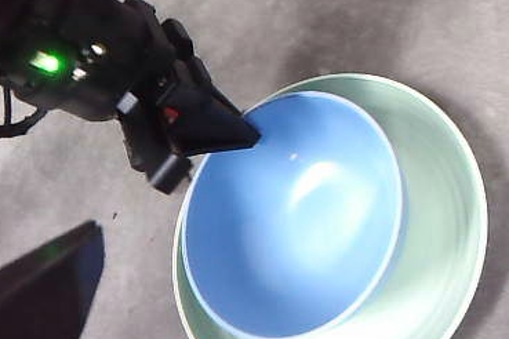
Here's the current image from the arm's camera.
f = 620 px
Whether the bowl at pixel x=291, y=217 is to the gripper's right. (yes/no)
No.

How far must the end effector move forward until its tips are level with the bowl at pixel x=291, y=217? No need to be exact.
0.23 meters ahead.

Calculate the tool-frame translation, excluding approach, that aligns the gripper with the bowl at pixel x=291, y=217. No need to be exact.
Shift 0.03 meters left and 0.14 meters down.

